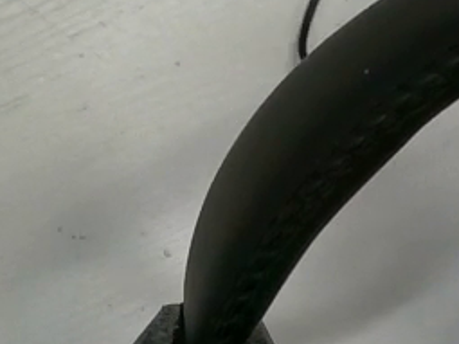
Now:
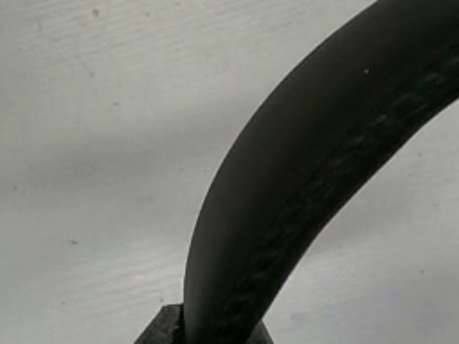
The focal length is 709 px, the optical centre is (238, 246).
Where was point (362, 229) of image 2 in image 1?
hidden
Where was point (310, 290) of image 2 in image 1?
hidden
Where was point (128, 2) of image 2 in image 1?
out of view
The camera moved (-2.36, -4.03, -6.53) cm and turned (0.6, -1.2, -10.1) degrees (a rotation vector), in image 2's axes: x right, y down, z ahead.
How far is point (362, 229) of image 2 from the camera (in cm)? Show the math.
In image 1: hidden, so can't triangulate
Depth by eye ≈ 34.3 cm
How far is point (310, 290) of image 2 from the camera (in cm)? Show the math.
In image 1: hidden, so can't triangulate
Depth by eye ≈ 34.4 cm
